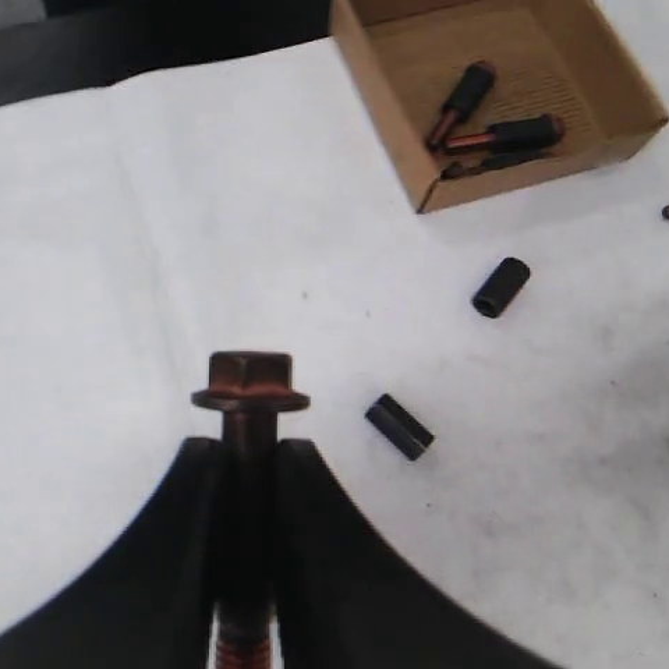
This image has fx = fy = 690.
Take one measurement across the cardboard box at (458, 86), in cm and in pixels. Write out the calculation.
True size ≈ 15.9 cm
Edge pixels: (368, 110), (623, 43)
Size in the image = √((623 - 368)² + (110 - 43)²) = 264 px
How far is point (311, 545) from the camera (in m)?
0.08
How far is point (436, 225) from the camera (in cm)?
41.9
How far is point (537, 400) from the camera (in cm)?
37.8
